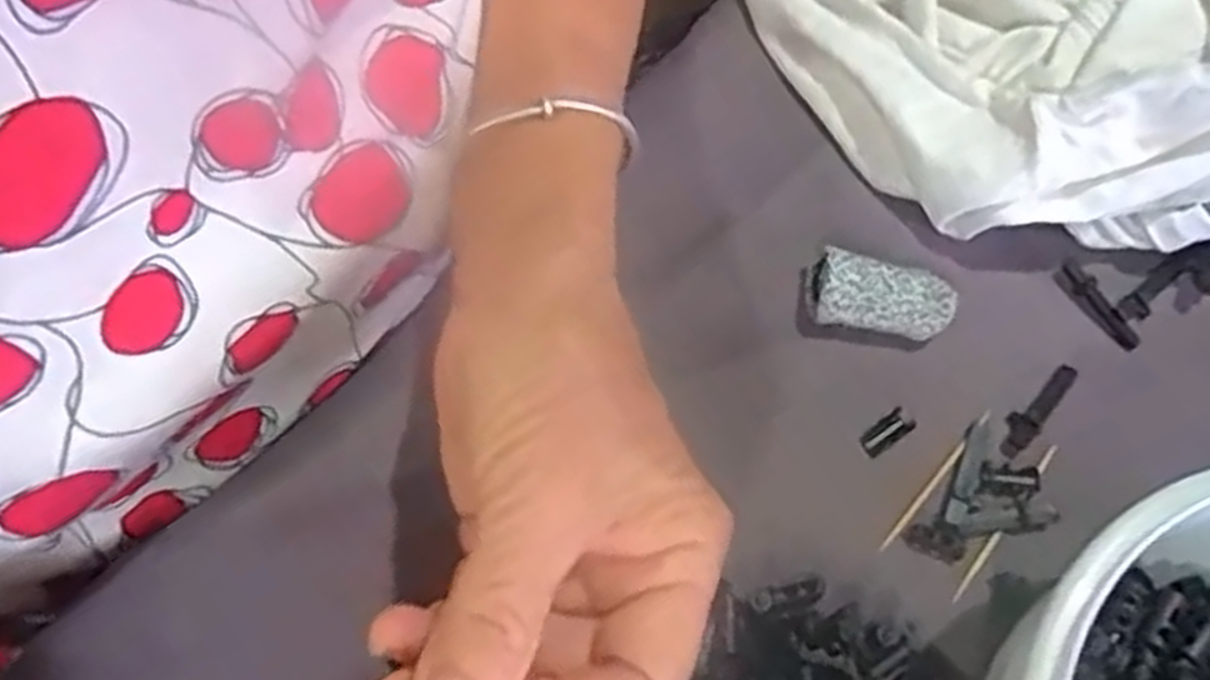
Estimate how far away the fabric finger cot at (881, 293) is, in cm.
32.5
